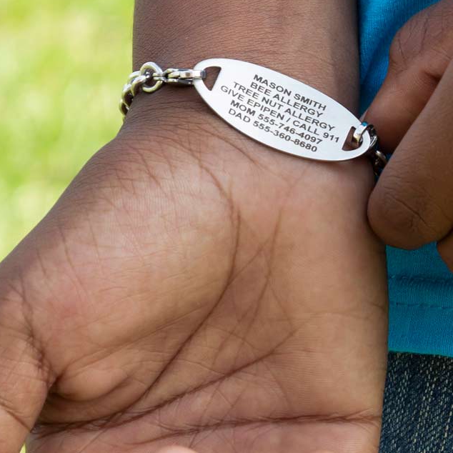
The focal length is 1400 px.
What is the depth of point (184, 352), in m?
0.311
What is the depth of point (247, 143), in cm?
32.3
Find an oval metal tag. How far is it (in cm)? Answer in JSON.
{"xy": [279, 111], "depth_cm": 32.4}
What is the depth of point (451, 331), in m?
0.311
